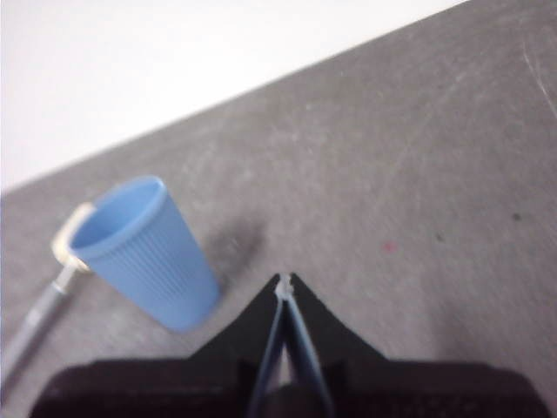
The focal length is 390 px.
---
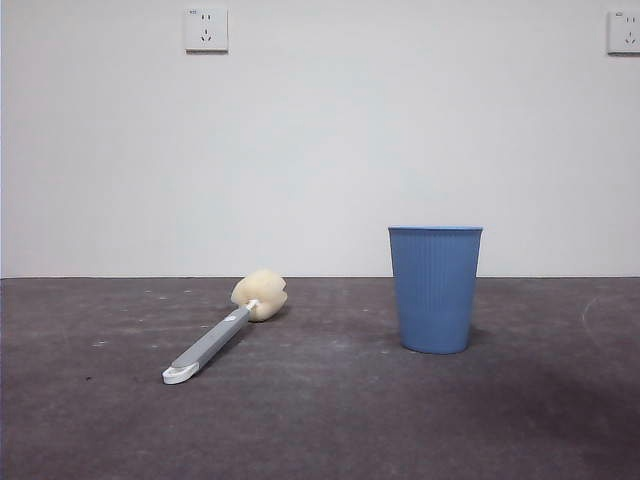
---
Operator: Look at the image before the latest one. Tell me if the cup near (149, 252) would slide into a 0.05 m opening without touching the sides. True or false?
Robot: False
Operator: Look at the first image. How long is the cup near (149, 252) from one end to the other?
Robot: 0.127 m
